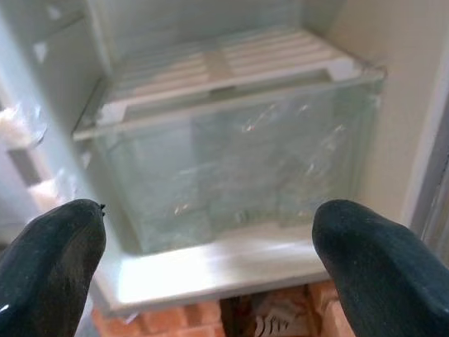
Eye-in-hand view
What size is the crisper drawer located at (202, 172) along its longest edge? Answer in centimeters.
I'd guess 34.1 cm.
